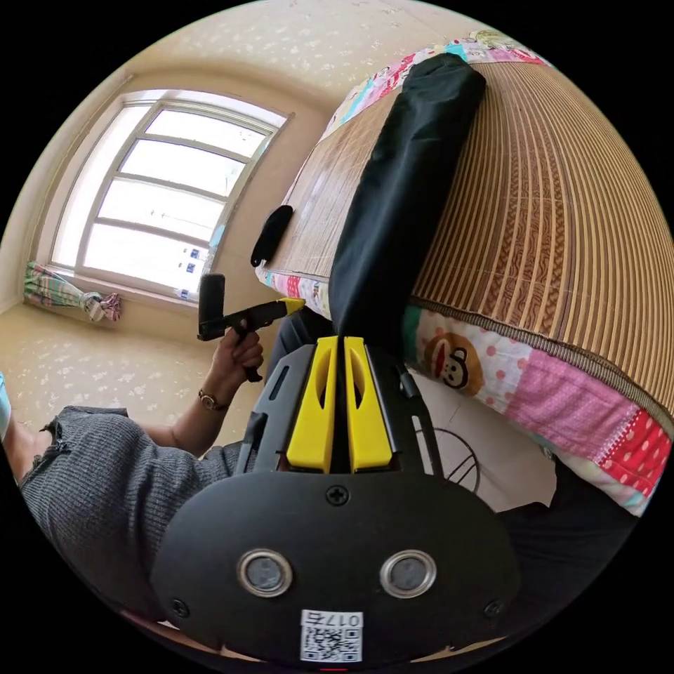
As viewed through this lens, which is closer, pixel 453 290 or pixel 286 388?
pixel 286 388

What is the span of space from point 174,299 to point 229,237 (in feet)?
2.02

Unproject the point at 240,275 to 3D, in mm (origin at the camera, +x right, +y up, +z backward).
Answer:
(-720, 501, -1300)

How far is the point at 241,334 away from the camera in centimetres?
29.8

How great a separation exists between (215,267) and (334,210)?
122.3cm

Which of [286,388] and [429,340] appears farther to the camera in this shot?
[429,340]

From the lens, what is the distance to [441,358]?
168 mm

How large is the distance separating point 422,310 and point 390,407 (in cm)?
13.4

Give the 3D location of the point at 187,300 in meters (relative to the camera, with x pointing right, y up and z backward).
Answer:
(-1.129, 0.326, -1.207)

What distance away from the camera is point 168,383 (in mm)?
835

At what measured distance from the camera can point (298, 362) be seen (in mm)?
98

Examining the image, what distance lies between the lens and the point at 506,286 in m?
0.12

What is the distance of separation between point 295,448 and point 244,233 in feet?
5.05

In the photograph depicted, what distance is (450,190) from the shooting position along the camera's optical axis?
0.535 ft

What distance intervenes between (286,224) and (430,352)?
0.76m

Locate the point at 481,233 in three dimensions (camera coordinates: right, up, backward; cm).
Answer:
(13.2, 10.2, -13.7)

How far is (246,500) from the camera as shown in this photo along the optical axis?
41mm

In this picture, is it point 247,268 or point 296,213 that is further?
point 247,268

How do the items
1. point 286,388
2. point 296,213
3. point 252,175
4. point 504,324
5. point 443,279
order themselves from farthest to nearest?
point 252,175 → point 296,213 → point 443,279 → point 504,324 → point 286,388

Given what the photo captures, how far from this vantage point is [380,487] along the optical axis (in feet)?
0.15

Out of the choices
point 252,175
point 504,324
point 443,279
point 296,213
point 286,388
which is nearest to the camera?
point 286,388

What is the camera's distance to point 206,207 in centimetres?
106.5

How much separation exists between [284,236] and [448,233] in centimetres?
66.3
